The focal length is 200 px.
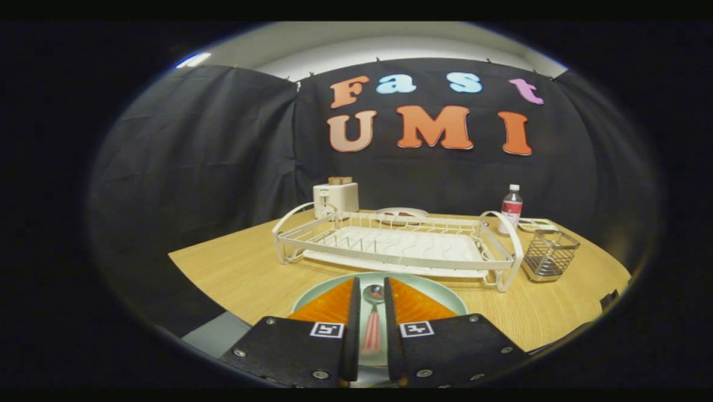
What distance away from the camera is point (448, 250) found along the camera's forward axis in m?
0.380

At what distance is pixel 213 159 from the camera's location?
0.752 metres

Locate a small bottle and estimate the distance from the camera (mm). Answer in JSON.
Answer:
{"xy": [512, 208], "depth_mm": 419}

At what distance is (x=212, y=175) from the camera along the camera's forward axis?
0.760 m

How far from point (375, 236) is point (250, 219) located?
77.4 centimetres

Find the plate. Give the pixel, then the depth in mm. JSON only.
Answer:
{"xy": [450, 293], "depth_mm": 205}

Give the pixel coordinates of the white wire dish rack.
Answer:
(396, 243)

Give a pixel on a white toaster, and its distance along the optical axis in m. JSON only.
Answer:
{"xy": [336, 199], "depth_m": 0.688}

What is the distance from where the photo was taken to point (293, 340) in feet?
0.187

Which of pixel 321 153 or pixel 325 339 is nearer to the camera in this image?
pixel 325 339

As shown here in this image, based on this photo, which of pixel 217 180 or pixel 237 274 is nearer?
pixel 237 274

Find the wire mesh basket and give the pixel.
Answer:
(550, 255)

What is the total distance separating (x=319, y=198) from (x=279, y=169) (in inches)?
20.18

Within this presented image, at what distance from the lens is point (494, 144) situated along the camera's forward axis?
0.685 metres

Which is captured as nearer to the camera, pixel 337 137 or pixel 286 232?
pixel 286 232

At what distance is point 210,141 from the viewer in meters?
0.720

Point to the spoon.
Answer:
(371, 318)

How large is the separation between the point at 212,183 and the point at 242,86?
65.2 centimetres

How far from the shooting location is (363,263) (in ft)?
1.139

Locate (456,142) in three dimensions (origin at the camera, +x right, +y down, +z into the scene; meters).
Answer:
(0.445, -0.308, 0.767)

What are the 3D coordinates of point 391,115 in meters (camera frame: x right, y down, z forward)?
(0.171, -0.500, 0.896)

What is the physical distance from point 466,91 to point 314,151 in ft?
3.035

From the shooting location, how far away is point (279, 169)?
3.475 ft
